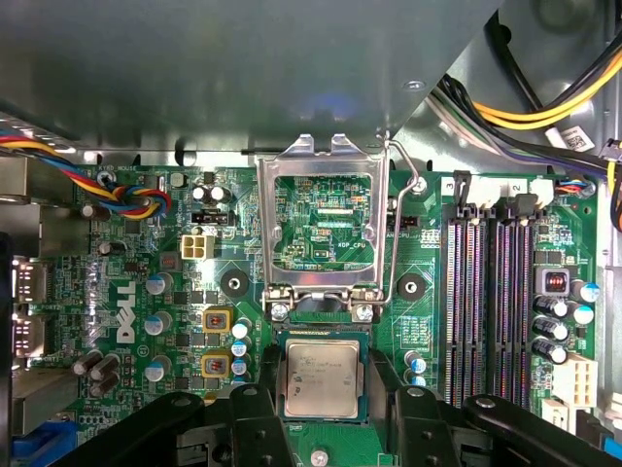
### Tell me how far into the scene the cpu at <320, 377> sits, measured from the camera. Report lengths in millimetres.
In this image, the depth of the cpu at <320, 377> is roughly 156 mm.

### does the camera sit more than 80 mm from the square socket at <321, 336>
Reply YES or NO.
YES

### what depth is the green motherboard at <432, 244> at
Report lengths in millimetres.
The distance between the camera and the green motherboard at <432, 244> comes out to 164 mm.

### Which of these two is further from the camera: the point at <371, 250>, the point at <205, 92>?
In terms of distance to the camera, between the point at <371, 250> and the point at <205, 92> the larger belongs to the point at <371, 250>.

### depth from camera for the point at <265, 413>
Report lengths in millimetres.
The point at <265, 413> lies at roughly 95 mm from the camera.

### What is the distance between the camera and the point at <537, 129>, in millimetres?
The point at <537, 129> has a depth from the camera of 169 mm.

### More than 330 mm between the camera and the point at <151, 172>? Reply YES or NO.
NO

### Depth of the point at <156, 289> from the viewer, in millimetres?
Relative to the camera, the point at <156, 289> sits at a depth of 158 mm.

